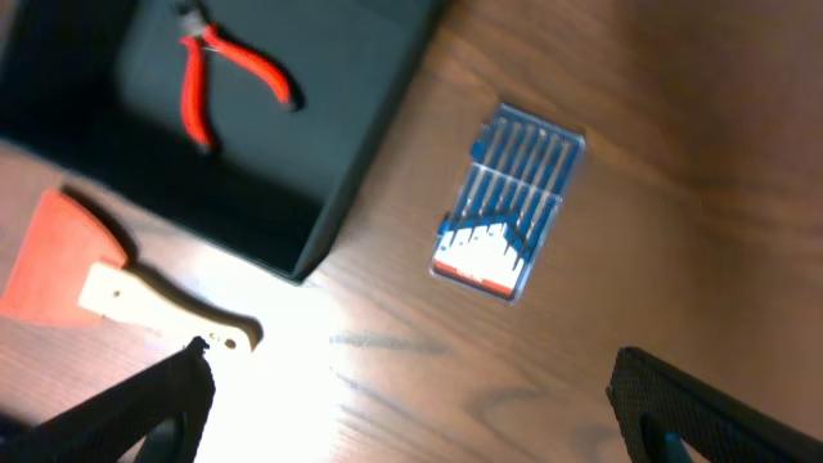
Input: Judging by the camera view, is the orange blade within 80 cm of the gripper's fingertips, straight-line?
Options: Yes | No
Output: Yes
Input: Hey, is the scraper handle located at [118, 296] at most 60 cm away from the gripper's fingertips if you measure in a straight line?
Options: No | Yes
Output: Yes
